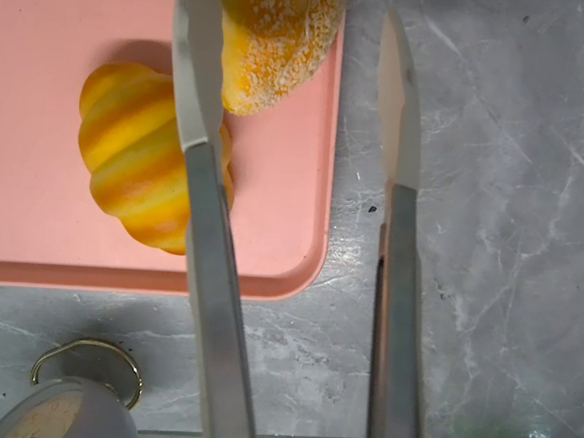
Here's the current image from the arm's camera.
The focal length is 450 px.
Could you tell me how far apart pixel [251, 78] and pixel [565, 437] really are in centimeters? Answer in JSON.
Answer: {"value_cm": 30.7}
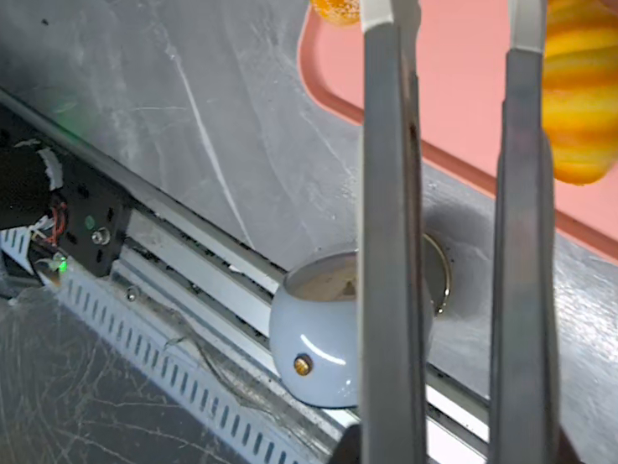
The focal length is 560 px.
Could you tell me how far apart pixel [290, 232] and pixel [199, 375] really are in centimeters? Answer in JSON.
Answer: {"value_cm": 13.5}
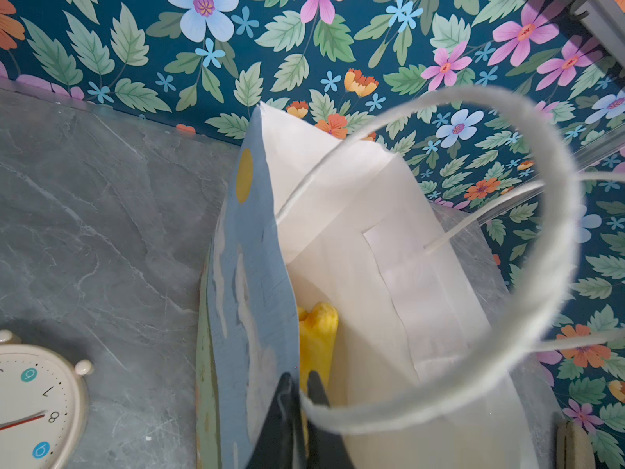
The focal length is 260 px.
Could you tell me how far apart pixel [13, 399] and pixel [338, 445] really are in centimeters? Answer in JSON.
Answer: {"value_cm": 30.5}
